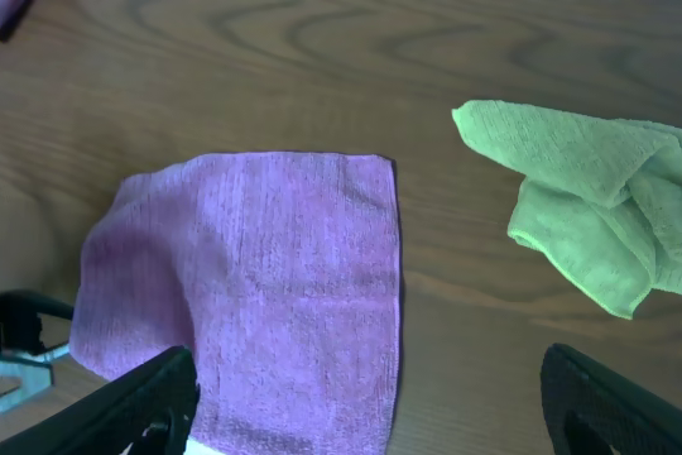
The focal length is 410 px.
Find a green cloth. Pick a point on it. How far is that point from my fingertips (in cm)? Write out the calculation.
Where the fingertips would meet: at (361, 376), depth ≈ 9.5 cm
Green cloth: at (642, 201), depth ≈ 33.1 cm
Ahead = object depth - fingertip depth = 33.1 - 9.5 = 23.6 cm
Right of the fingertips ≈ 22.8 cm
Down from the fingertips ≈ -5.4 cm
Distance = sqrt(ahead^2 + right^2 + down^2) = sqrt(23.6^2 + 22.8^2 + (-5.4)^2) = 33.3 cm
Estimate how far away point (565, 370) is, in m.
0.085
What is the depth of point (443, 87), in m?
0.416
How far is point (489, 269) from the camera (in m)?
0.373
